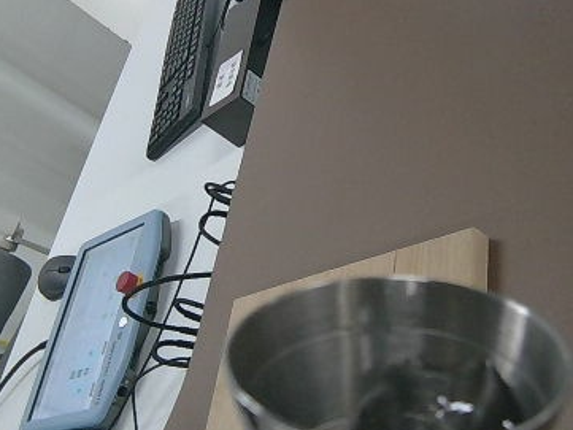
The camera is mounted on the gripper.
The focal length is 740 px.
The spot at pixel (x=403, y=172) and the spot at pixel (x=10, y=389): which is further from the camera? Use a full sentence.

Between the spot at pixel (x=10, y=389) and the spot at pixel (x=403, y=172), the one that lies farther from the camera is the spot at pixel (x=10, y=389).

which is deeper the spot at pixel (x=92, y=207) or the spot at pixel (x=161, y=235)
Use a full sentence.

Given the spot at pixel (x=92, y=207) and the spot at pixel (x=161, y=235), the farther one from the lens is the spot at pixel (x=92, y=207).

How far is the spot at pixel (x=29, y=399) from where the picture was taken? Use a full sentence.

From the look of it, the spot at pixel (x=29, y=399) is 104.0 cm from the camera.

